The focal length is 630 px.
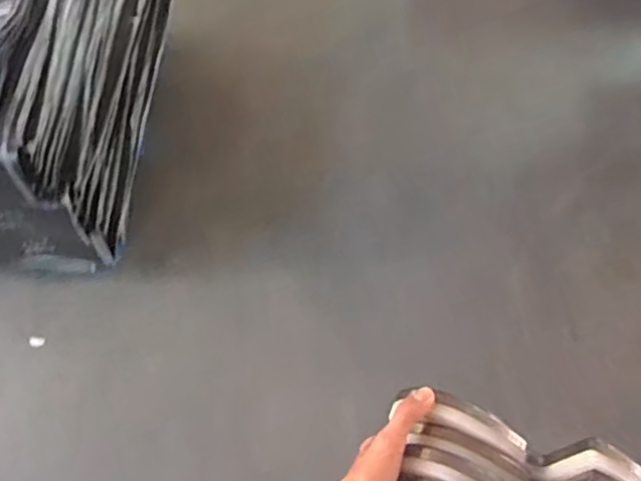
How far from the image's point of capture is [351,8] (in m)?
2.138

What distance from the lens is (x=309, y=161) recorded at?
6.091 feet

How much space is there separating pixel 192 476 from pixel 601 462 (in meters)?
1.242

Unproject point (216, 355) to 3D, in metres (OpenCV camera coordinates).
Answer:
(-0.275, 0.304, 1.625)

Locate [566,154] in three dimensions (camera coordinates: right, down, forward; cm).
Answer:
(68.8, -24.1, 184.7)

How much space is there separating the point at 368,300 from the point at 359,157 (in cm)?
43.8

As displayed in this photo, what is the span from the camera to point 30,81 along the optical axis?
4.090 feet

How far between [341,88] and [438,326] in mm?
822

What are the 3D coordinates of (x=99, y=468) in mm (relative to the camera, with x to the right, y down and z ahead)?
(-569, 587, 1563)

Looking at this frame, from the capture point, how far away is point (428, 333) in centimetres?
166.3

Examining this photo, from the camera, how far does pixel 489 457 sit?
1.805ft

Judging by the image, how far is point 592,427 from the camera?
5.092ft

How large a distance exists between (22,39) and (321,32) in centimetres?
119.0

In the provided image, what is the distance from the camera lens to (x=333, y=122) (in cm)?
193.4

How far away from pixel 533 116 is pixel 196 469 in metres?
1.349

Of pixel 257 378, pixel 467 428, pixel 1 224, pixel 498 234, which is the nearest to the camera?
pixel 467 428

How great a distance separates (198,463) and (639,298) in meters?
1.240

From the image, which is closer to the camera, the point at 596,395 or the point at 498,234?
the point at 596,395

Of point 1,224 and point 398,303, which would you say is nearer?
point 1,224

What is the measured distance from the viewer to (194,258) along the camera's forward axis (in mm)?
1721

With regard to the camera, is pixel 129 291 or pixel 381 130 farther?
pixel 381 130

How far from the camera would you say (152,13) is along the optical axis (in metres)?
1.837

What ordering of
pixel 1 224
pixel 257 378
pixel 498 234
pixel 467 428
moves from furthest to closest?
pixel 498 234 > pixel 257 378 > pixel 1 224 > pixel 467 428
